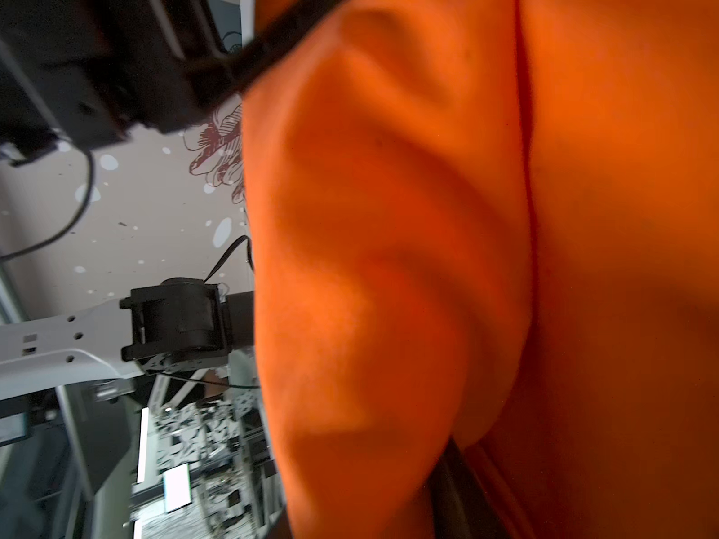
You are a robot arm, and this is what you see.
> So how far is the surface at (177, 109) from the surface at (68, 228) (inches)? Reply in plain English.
Just about 25.4 inches.
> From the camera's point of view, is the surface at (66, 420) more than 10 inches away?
yes
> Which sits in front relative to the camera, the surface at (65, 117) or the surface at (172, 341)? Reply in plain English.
That's the surface at (65, 117).
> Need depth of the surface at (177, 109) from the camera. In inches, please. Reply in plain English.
Its depth is about 3.1 inches.
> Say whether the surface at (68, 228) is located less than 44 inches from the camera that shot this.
yes
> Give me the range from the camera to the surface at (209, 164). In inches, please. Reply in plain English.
Somewhere near 22.4 inches.
